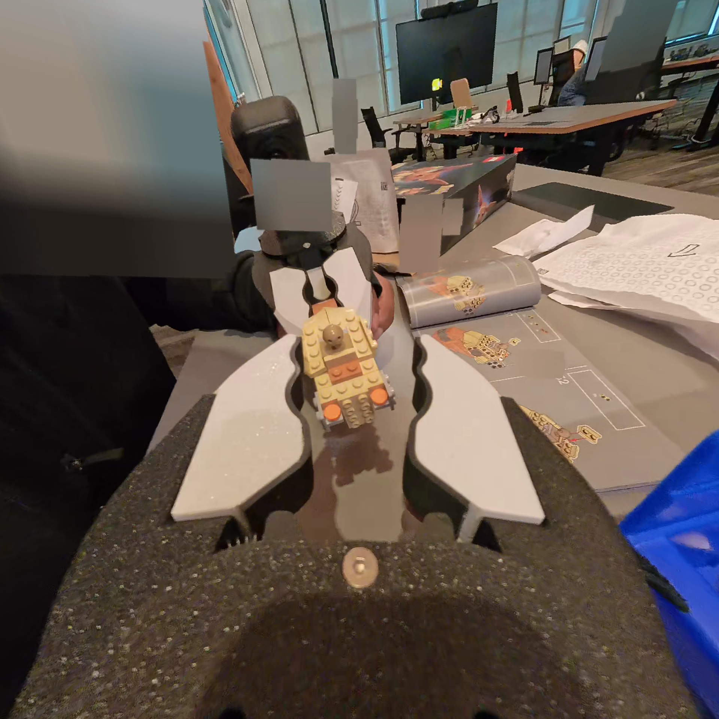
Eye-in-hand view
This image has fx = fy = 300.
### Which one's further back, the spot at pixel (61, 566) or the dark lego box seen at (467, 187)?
dark lego box seen at (467, 187)

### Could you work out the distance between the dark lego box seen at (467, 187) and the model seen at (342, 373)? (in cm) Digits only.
42.7

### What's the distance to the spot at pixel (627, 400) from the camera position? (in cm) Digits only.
20.7

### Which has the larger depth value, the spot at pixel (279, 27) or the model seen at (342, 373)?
spot at pixel (279, 27)

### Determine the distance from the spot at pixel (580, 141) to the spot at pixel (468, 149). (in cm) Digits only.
239.2

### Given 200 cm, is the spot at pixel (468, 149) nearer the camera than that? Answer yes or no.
no

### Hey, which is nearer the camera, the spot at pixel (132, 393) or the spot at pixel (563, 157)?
spot at pixel (132, 393)

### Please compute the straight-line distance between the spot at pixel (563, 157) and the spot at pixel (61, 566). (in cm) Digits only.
300.5

